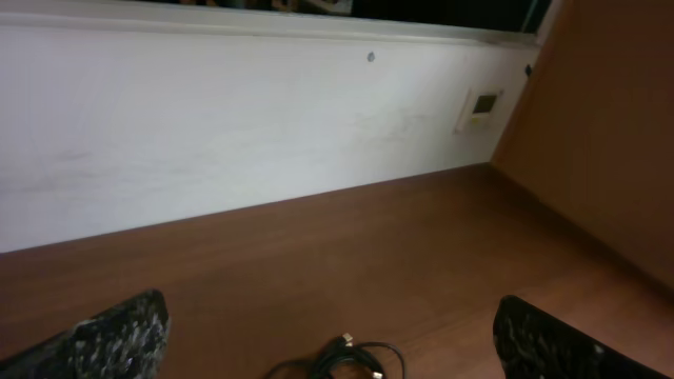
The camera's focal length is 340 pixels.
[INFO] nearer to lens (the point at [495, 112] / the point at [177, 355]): point at [177, 355]
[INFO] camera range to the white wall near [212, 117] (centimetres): 60
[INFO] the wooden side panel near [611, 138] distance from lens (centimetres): 84
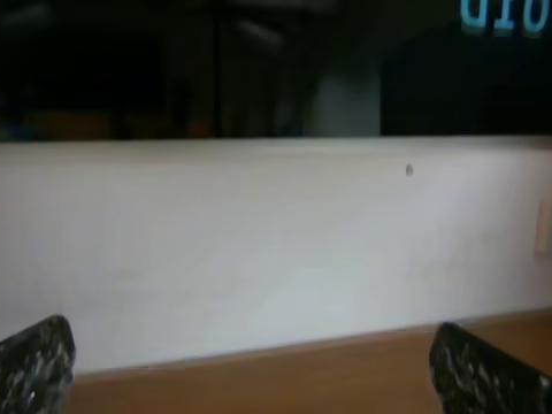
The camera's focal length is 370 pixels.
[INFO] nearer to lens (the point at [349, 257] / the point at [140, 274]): point at [140, 274]
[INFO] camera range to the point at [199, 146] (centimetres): 61
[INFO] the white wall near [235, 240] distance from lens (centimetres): 66
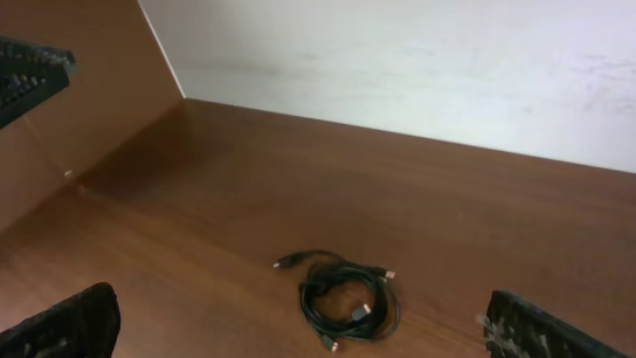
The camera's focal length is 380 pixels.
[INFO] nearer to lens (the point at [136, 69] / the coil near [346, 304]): coil near [346, 304]
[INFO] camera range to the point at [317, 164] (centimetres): 84
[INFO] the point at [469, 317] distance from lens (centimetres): 53
